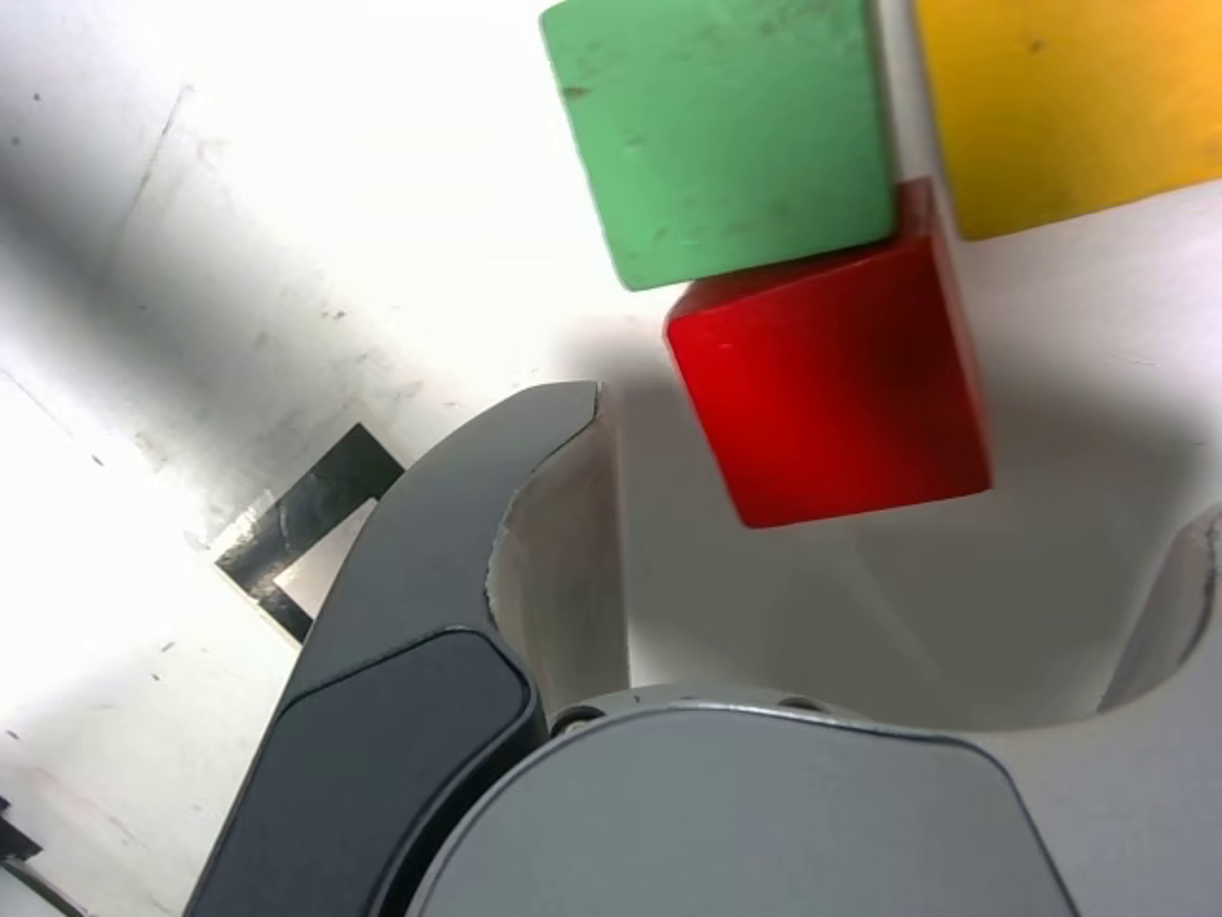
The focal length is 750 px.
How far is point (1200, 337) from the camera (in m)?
0.13
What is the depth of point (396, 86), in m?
0.15
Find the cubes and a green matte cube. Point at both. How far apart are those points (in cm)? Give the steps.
Cubes: at (833, 381), depth ~ 10.9 cm
Green matte cube: at (728, 123), depth ~ 9.6 cm
Difference across the image ~ 3.7 cm
Depth difference = 10.9 - 9.6 = 1.3 cm
Total distance = sqrt(difference across the image**2 + depth difference**2) = sqrt(3.7**2 + 1.3**2) = 3.9 cm
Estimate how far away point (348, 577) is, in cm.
8.3
